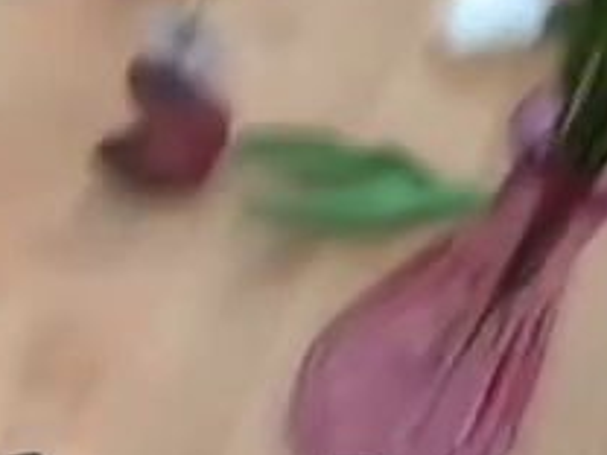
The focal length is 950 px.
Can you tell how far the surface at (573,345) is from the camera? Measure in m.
0.358m.
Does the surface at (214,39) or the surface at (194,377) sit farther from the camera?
The surface at (214,39).
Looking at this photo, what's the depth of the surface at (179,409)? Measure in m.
0.308m.
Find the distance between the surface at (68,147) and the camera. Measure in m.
0.363m.
